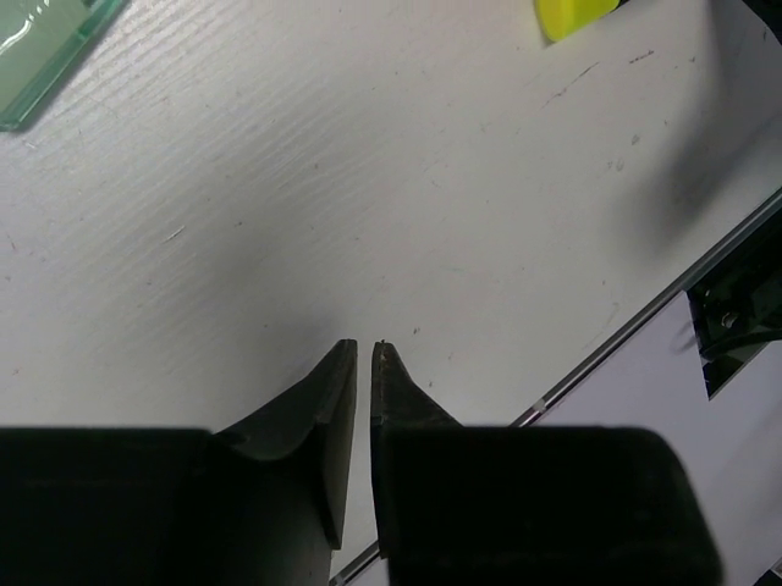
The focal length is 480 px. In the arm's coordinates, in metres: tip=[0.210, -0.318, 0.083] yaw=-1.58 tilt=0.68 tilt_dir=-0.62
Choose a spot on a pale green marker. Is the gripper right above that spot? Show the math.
Pale green marker: at (37, 55)
Going straight down, the gripper lands at: (302, 286)
Error right in the image ≈ -0.079 m
Error up in the image ≈ 0.086 m
Image right, in the arm's axes = (cos(yaw), sin(yaw)) = (cos(-1.58), sin(-1.58)) = (-0.009, -1.000)
Image up, in the arm's axes = (-sin(yaw), cos(yaw)) = (1.000, -0.009)
Move = error right · image right + error up · image up = -0.079 · (-0.009, -1.000) + 0.086 · (1.000, -0.009) = (0.087, 0.078) m
Target = tip + move = (0.210, -0.318) + (0.087, 0.078) = (0.297, -0.240) m
Distance to move = √(0.087² + 0.078²) = 0.117 m
Lined up (within 0.02 m)? 0.117 ≥ 0.02, so no
